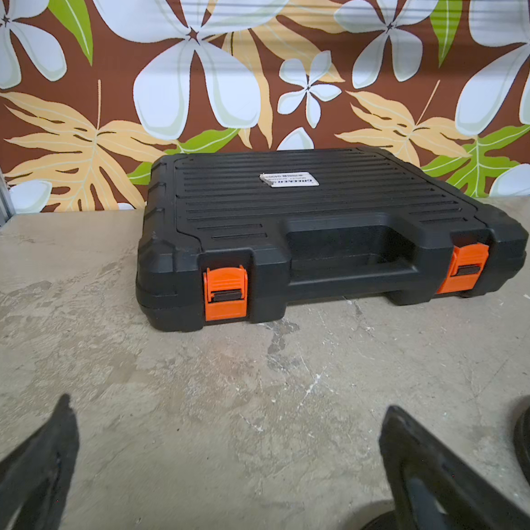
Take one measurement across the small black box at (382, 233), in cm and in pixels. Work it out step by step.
True span: about 35.2 cm
Edges: (138, 244), (523, 228)
Span in the image = sqrt((523 - 138)^2 + (244 - 228)^2) = 385 px
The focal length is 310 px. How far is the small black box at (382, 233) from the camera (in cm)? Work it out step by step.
Distance = focal length * true span / span in the image = 310 * 35.2 / 385 = 28.3 cm
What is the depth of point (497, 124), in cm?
51.3
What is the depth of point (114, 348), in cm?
26.4
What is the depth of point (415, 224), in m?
0.28
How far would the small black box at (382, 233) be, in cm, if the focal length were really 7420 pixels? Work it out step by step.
Distance = focal length * true span / span in the image = 7420 * 35.2 / 385 = 678.4 cm
